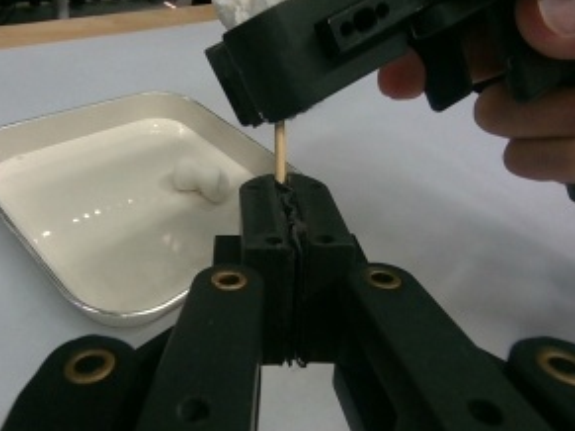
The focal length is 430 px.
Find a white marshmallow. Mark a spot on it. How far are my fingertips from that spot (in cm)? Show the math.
Where the fingertips would meet: at (278, 222), depth ~ 11.2 cm
White marshmallow: at (196, 176), depth ~ 25.8 cm
Forward = object depth - fingertip depth = 25.8 - 11.2 = 14.6 cm
Right of the fingertips ~ -3.5 cm
Down from the fingertips ~ -1.9 cm
Straight-line distance = sqrt(forward**2 + right**2 + down**2) = sqrt(14.6**2 + (-3.5)**2 + (-1.9)**2) = 15.1 cm
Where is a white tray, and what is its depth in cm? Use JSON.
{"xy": [72, 169], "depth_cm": 24.7}
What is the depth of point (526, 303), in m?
0.239
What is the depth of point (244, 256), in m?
0.078
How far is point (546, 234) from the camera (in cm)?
29.5
